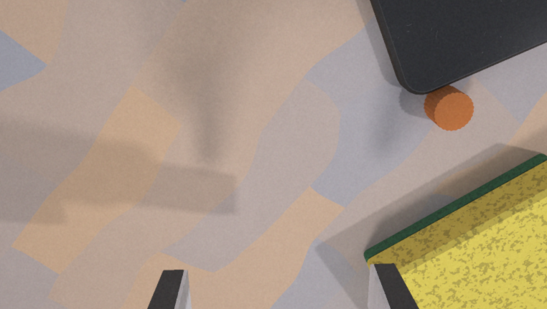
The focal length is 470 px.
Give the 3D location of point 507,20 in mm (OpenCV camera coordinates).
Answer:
(93, -53, 188)

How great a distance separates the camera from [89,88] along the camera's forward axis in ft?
0.64

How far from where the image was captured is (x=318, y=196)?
0.22 m

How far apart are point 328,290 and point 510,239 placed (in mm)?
90

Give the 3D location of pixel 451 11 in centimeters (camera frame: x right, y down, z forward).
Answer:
(7.0, -5.6, 18.5)

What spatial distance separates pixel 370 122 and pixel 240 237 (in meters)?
0.08

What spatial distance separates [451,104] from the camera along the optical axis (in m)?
0.20

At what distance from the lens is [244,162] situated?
0.21 m

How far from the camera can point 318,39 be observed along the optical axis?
0.636ft

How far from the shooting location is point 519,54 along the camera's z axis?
19.5cm

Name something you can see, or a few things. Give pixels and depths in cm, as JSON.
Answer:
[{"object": "sponge", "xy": [493, 248], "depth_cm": 20.9}, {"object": "cap", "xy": [449, 108], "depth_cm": 19.7}]

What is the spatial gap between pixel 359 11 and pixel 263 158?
7.5 centimetres

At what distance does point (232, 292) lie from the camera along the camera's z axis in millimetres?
242

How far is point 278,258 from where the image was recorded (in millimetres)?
235

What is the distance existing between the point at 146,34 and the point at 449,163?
0.480 feet
